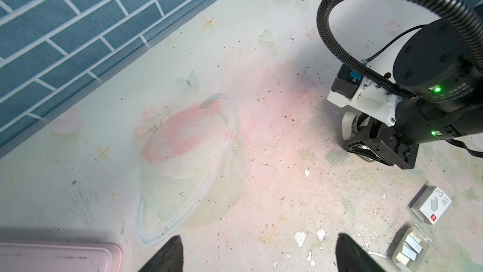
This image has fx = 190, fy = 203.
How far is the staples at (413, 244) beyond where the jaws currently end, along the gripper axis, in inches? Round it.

Roughly 5 in.

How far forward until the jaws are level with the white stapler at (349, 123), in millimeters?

229 mm forward.

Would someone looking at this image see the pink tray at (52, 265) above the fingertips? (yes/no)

No.

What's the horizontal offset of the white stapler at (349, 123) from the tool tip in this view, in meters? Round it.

Something like 0.16 m to the right.

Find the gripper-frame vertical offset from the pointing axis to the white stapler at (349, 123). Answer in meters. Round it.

Shift 0.04 m down.

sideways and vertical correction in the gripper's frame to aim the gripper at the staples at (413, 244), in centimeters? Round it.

Move 25 cm to the right and 20 cm down.

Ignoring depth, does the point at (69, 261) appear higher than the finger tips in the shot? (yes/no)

No.

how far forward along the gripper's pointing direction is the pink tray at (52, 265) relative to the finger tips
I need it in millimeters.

Still 104 mm.

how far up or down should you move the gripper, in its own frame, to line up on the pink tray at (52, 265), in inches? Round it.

Move the gripper 7 in down.

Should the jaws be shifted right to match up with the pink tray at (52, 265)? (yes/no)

No

